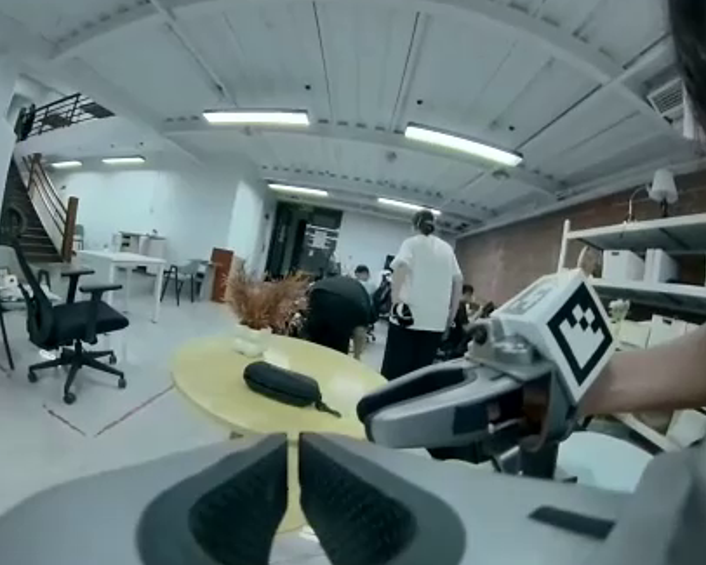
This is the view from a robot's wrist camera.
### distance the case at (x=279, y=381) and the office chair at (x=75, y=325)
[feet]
It comes to 4.6 ft.

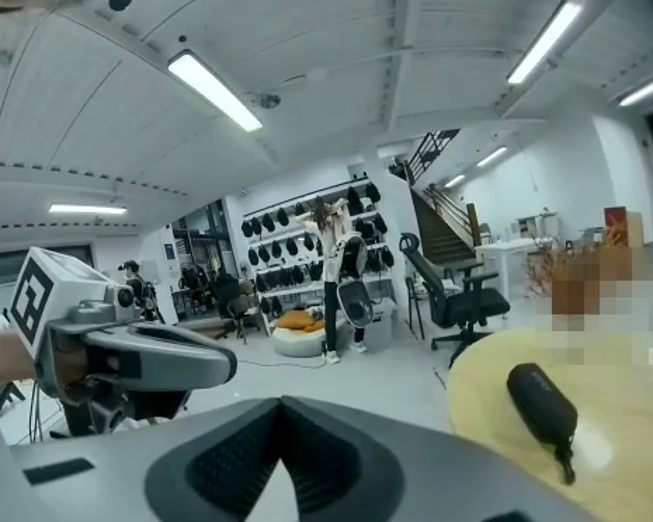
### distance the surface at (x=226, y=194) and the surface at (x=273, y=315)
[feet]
It comes to 8.9 ft.

